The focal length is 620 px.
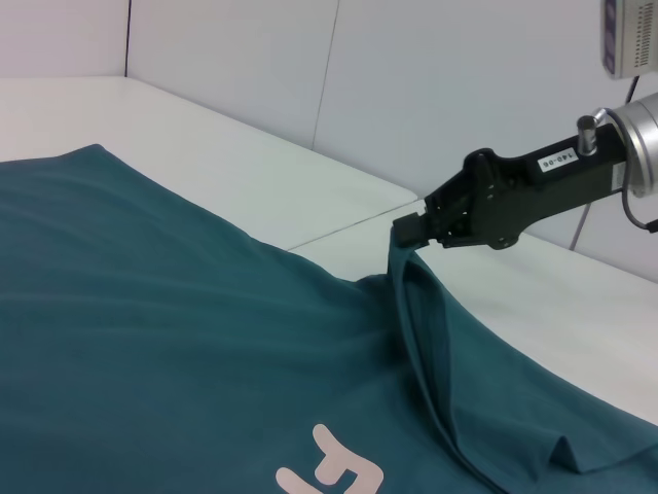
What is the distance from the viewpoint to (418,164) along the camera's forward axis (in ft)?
2.74

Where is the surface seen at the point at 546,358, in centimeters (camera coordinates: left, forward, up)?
(-17.7, 49.8, -8.5)

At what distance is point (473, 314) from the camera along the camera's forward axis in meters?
0.54

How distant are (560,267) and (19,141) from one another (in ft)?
2.00

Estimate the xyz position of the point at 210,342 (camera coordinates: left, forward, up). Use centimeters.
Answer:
(7.5, 41.7, -6.1)

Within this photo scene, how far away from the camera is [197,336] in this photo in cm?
42.0

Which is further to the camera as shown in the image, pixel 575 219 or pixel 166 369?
pixel 575 219

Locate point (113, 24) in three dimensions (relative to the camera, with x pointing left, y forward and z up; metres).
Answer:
(0.337, 1.022, 0.367)

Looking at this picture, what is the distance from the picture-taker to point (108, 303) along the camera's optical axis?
1.427ft

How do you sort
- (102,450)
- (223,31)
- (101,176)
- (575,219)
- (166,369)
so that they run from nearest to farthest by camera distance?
(102,450), (166,369), (101,176), (575,219), (223,31)

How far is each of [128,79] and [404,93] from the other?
0.50 m

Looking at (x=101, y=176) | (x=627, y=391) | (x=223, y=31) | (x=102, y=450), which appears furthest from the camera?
(x=223, y=31)

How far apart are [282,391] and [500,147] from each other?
503 mm

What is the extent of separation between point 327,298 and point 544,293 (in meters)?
0.24

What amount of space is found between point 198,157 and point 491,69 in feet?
1.21

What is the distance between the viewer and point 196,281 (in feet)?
1.60

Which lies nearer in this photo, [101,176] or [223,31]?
[101,176]

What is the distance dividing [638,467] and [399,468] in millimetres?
156

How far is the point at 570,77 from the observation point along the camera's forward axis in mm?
711

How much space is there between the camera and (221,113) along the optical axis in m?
1.00

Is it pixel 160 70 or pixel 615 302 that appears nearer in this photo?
pixel 615 302

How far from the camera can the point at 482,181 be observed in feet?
1.40

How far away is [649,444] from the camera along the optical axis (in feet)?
1.30
